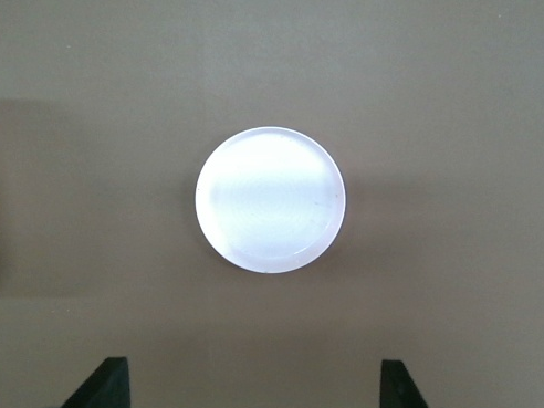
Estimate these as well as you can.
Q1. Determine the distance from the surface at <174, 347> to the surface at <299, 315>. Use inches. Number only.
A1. 7.1

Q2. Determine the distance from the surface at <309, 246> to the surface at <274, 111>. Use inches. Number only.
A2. 6.9

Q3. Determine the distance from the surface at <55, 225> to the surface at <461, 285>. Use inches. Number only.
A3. 21.4

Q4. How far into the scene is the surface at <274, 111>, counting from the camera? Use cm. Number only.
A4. 52.4

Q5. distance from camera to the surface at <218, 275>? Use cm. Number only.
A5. 57.2

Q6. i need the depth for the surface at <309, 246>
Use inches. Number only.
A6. 21.7

